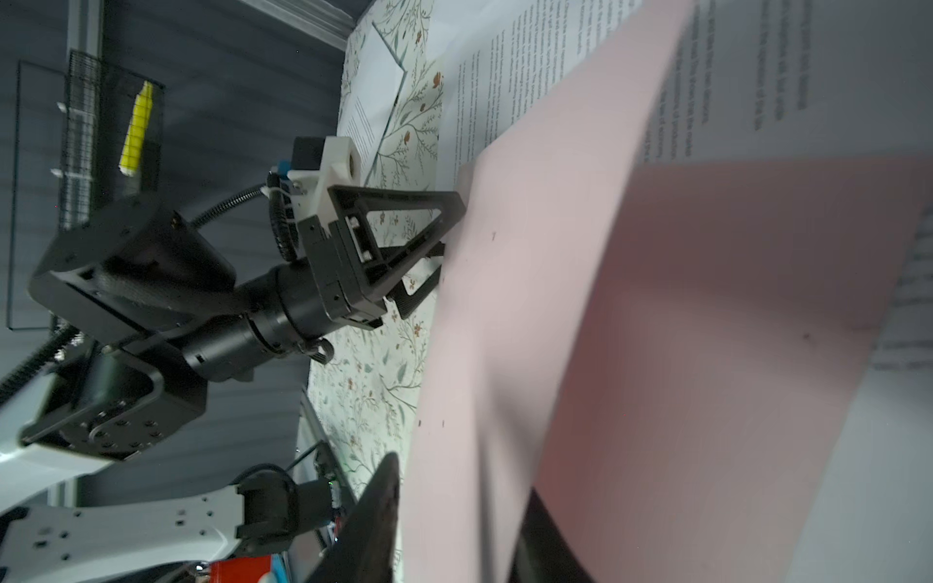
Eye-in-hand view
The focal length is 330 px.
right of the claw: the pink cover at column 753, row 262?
Yes.
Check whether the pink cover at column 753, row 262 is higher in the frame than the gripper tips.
Yes.
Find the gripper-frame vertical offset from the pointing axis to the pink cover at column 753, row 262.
Up 3.3 cm.
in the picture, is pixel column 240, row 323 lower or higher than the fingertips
Higher.
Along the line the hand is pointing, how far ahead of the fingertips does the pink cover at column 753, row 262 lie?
6.4 cm.
